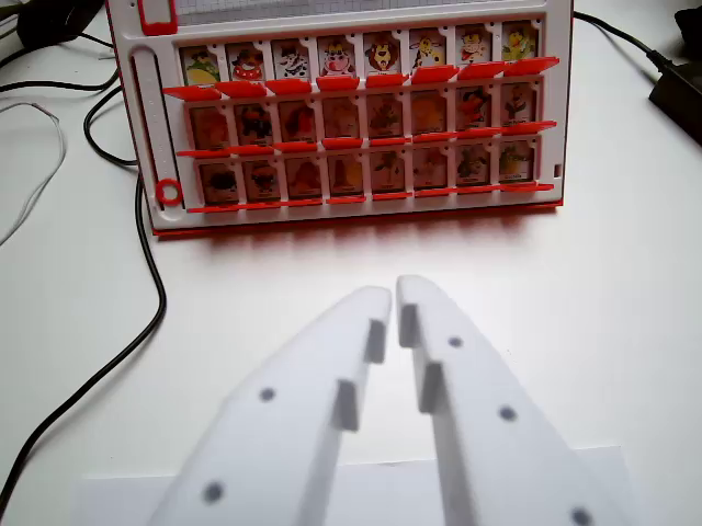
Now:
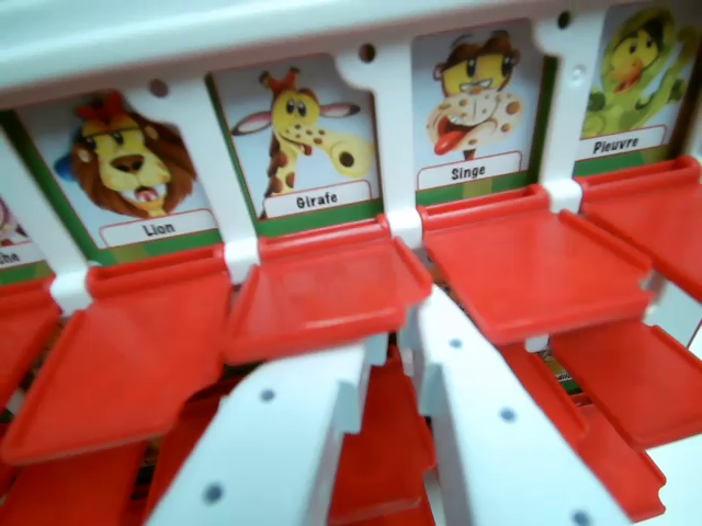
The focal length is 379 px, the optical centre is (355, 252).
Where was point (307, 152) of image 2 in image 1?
[426, 55]
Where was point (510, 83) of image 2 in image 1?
[481, 42]
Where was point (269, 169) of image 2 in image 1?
[416, 59]
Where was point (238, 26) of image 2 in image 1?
[421, 17]
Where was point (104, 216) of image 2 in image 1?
[371, 68]
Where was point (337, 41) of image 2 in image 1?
[439, 23]
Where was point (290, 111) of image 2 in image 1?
[424, 43]
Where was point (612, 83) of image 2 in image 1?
[510, 44]
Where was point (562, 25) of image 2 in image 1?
[491, 25]
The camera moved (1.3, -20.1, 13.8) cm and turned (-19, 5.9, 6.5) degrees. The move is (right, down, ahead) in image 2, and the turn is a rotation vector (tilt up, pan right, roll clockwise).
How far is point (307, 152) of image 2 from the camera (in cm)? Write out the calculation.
Same point in image 1: (426, 55)
Lens distortion: small
With the camera's turn undone = (426, 55) rotated by (19, -5.9, -6.5) degrees = (363, -149)
Parallax in y = -149 - 152 = -301 px
Pixels from centre = -149 - 252 = -401 px
Depth = (focal length * move down - pixels from centre * move ahead) / parallax = (379 * (-20.1) - (-401) * 13.8) / (-301) = (-7617.9 - (-5533.8)) / (-301) = -2084.1 / (-301) = 6.9 cm
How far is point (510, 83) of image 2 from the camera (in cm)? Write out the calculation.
Same point in image 1: (481, 42)
Lens distortion: small
With the camera's turn undone = (481, 42) rotated by (19, -5.9, -6.5) degrees = (431, -174)
Parallax in y = -174 - 83 = -257 px
Pixels from centre = -174 - 252 = -426 px
Depth = (focal length * move down - pixels from centre * move ahead) / parallax = (379 * (-20.1) - (-426) * 13.8) / (-257) = (-7617.9 - (-5878.8)) / (-257) = -1739.1 / (-257) = 6.8 cm
